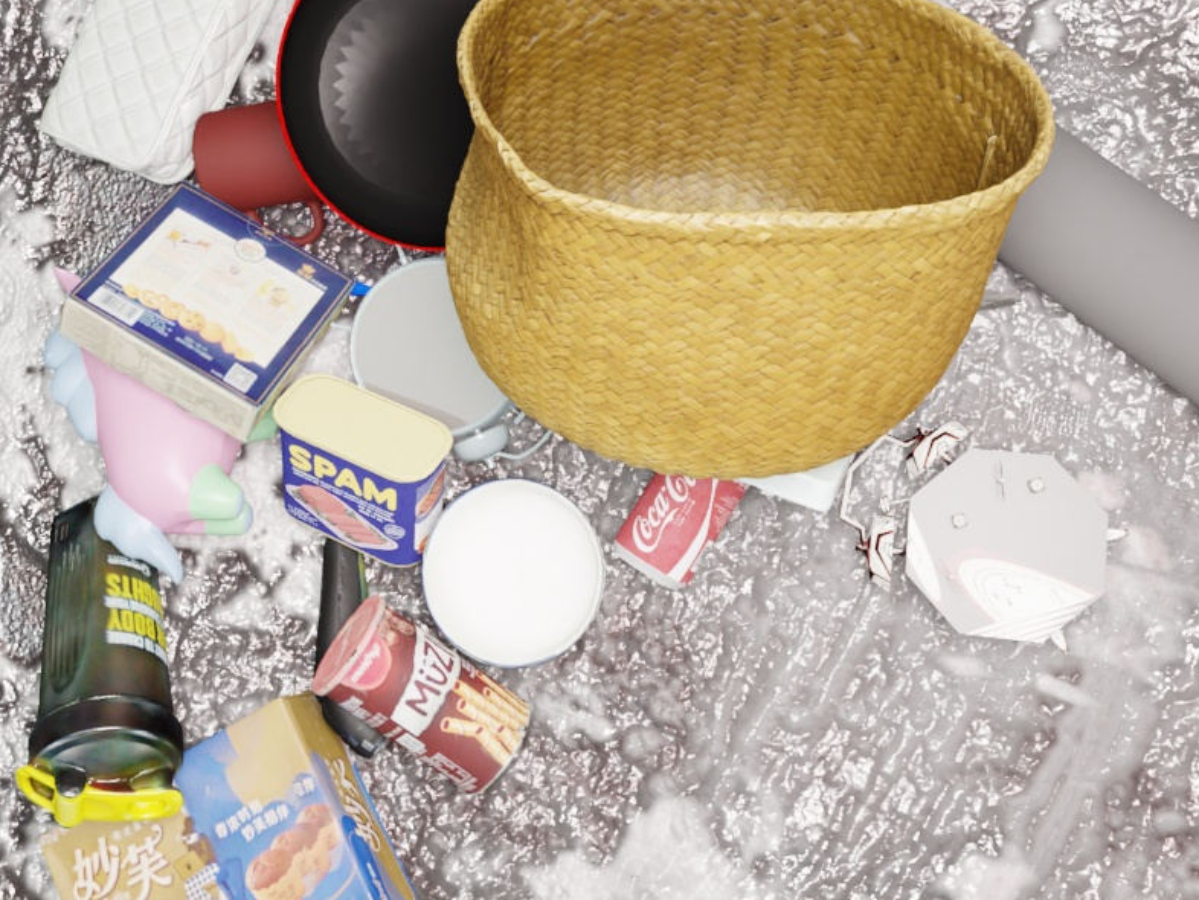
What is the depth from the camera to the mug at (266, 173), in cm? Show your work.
Opposite edges: (235, 106), (300, 246)
Physical size parallel to the image plane ≈ 11.0 cm
Size in the image = √((300 - 235)² + (246 - 106)²) = 154 px
Focal length ≈ 1400 px
Depth = focal length × physical size / size in the image = 1400 × 11.0 / 154 = 100.0 cm
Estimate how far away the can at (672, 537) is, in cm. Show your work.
Opposite edges: (725, 480), (661, 583)
Physical size parallel to the image plane ≈ 7.6 cm
Size in the image = √((725 - 661)² + (583 - 480)²) = 121 px
Depth = focal length × physical size / size in the image = 1400 × 7.6 / 121 = 87.9 cm
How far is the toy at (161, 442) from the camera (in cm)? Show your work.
Opposite edges: (50, 394), (253, 517)
Physical size parallel to the image plane ≈ 16.4 cm
Size in the image = √((253 - 50)² + (517 - 394)²) = 237 px
Depth = focal length × physical size / size in the image = 1400 × 16.4 / 237 = 96.9 cm
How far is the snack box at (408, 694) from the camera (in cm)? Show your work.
Opposite edges: (335, 637), (516, 757)
Physical size parallel to the image plane ≈ 13.6 cm
Size in the image = √((516 - 335)² + (757 - 637)²) = 217 px
Depth = focal length × physical size / size in the image = 1400 × 13.6 / 217 = 87.7 cm
